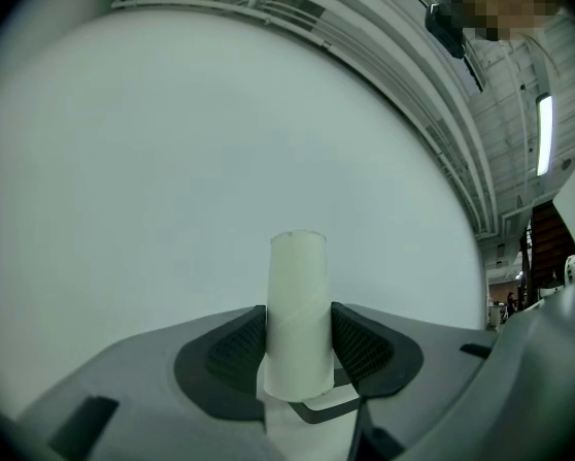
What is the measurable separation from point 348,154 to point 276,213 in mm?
295

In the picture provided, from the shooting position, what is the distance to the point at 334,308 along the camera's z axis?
0.333 ft

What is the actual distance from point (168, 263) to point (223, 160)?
173 mm

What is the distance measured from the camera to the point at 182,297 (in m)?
0.16

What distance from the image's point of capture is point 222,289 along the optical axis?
185 millimetres

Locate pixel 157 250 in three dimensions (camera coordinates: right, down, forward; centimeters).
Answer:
(-16.4, 2.5, 16.4)

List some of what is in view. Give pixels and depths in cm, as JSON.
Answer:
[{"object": "bare cardboard tube", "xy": [297, 314], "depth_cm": 9.8}]

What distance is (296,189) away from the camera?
0.894 ft

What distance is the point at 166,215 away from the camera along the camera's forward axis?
178mm

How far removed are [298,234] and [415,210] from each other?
62.4 centimetres

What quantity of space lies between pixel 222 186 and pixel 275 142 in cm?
14.6

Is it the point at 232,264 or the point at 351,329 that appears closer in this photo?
the point at 351,329

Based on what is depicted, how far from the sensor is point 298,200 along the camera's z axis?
0.877 feet

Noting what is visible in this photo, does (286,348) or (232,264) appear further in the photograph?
(232,264)

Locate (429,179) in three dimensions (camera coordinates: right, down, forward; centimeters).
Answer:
(88.6, -31.5, 74.0)

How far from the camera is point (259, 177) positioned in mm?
248

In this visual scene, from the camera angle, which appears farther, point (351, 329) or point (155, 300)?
point (155, 300)

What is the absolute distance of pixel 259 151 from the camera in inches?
10.35
